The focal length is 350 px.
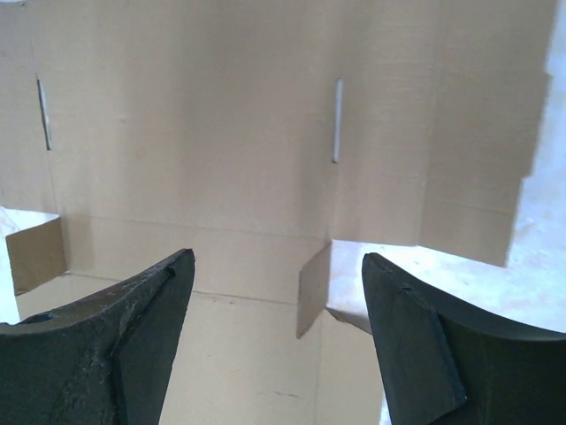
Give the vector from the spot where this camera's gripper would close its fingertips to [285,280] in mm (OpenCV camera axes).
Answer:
(6, 35, 144)

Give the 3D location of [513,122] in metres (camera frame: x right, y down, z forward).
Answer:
(0.153, -0.062, 0.228)

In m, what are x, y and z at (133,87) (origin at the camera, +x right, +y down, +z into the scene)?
(-0.121, -0.104, 0.278)

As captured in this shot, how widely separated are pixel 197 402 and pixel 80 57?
33.6cm

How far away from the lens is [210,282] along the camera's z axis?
12.18 inches

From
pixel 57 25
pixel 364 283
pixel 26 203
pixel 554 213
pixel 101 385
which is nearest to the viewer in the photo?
pixel 101 385

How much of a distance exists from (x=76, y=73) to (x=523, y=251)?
377 mm

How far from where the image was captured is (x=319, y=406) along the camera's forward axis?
0.318m

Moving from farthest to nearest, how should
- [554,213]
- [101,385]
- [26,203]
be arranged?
[26,203]
[554,213]
[101,385]

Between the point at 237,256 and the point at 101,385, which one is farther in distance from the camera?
the point at 237,256

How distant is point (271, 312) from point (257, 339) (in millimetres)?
32

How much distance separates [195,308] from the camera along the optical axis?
320mm

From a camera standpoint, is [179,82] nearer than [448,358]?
No

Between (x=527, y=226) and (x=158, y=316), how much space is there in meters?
0.252

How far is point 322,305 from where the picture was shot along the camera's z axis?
0.291 metres

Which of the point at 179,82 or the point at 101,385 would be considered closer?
the point at 101,385

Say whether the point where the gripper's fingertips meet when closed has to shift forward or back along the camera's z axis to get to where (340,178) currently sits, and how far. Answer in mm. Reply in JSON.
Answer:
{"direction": "forward", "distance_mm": 112}

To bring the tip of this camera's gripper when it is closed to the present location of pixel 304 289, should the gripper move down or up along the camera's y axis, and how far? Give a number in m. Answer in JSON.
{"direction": "down", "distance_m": 0.042}

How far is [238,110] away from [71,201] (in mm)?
185

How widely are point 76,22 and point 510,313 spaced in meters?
0.409

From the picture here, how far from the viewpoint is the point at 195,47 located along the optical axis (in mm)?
260

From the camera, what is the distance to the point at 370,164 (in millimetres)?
254

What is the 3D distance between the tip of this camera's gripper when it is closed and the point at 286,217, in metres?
0.131

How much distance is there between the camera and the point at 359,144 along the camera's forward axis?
9.94 inches

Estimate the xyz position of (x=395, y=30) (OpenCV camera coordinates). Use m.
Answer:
(0.075, -0.123, 0.229)

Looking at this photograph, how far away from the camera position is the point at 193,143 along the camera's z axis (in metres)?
0.280

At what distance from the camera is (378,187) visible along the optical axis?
257 millimetres
